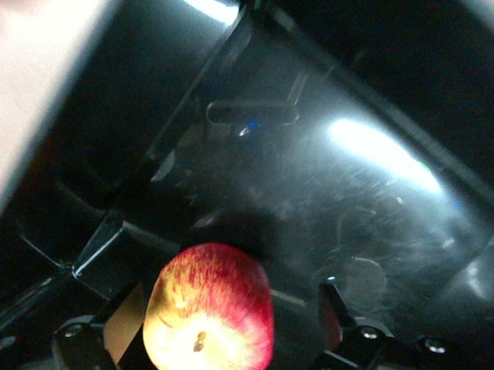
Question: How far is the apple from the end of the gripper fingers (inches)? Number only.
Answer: 1.5

